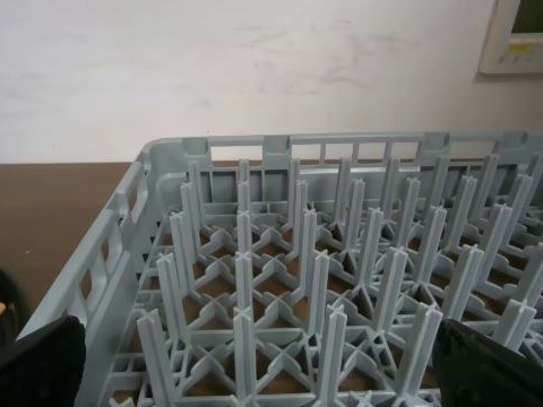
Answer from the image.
1. Depth check: is the surface at (x=373, y=67) in front of the surface at (x=394, y=210) from the camera's point of view?
No.
2. camera to the surface at (x=69, y=172) distance pls
Report lengths in cm.
57.8 centimeters.
3. Depth comparison between the surface at (x=536, y=200) and the surface at (x=325, y=335): which is farther?
The surface at (x=536, y=200).
4. Taking depth into account, what's the distance between the surface at (x=394, y=210) and the surface at (x=536, y=200)? Report lengths in cm.
17.7 centimeters.
5. How far away does the surface at (x=103, y=84) sit from the point where this was shot? Report lengths in cm.
54.6 centimeters.
